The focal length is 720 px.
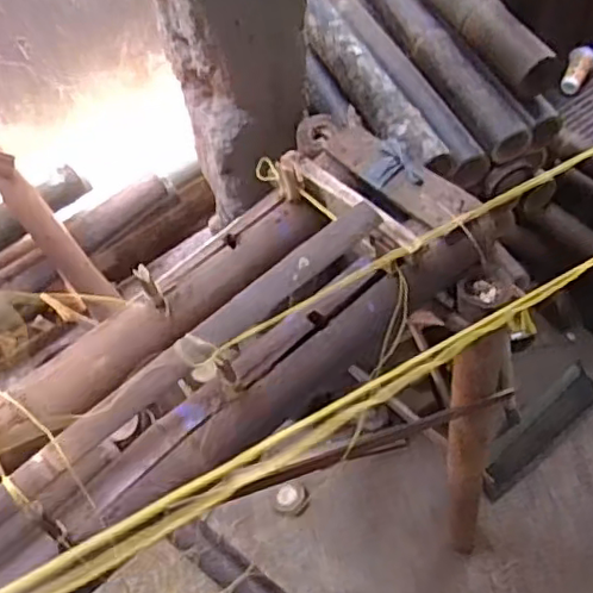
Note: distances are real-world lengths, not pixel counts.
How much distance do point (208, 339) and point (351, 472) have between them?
39.66 inches

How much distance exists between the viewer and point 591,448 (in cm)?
157.8

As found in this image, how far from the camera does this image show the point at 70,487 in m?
0.59

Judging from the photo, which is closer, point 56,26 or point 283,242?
point 283,242

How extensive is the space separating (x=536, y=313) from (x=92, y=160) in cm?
113.8

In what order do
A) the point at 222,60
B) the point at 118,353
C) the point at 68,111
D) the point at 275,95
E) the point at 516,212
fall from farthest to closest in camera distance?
the point at 68,111 > the point at 516,212 > the point at 275,95 > the point at 222,60 > the point at 118,353

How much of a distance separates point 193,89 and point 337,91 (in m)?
0.22

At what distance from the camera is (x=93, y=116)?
5.661ft

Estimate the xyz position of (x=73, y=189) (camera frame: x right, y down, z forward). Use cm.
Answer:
(-38.3, -18.3, 124.9)

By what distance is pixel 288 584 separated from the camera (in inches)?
57.51

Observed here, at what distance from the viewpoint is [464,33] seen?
3.505 ft

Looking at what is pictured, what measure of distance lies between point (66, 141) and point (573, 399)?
4.286ft

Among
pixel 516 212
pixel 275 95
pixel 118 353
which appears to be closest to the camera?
pixel 118 353

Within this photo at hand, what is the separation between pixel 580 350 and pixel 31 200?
4.139 ft

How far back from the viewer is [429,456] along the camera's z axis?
1.55m

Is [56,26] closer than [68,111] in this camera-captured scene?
Yes

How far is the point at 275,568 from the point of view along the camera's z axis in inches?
58.05

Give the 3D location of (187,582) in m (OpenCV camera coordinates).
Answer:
(-0.221, 0.582, 1.478)

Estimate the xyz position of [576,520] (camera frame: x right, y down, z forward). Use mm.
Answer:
(581, 465, 1480)

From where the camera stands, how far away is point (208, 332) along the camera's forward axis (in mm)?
638

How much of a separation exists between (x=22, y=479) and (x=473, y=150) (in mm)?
715

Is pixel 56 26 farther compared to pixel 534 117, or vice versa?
pixel 56 26

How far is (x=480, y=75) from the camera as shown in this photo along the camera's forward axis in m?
1.03
